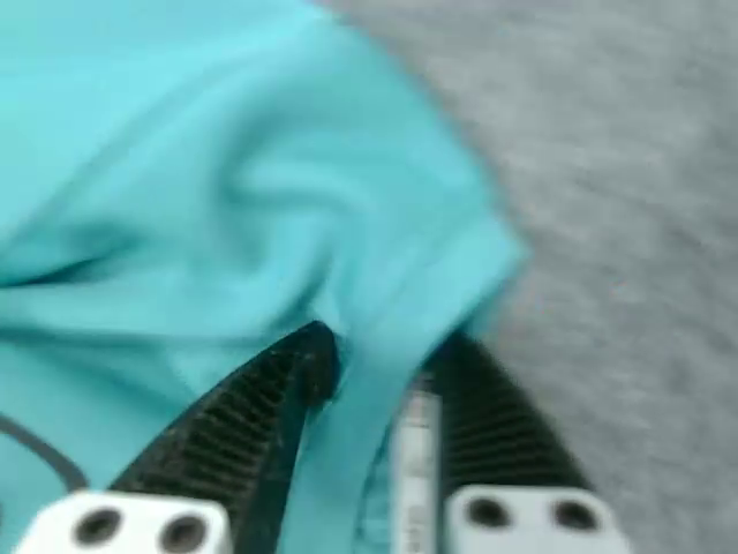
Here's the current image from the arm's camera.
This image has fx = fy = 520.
Q: Is it the case that point (514, 498) is closer to the camera than point (462, 158)? Write 1 for yes and 0 for no.
A: 1
Q: Report the depth value at point (53, 338). (in millimeters) Number only.
A: 115
Q: What's the range from the camera to point (149, 382)? (in millimeters) Number only.
A: 118
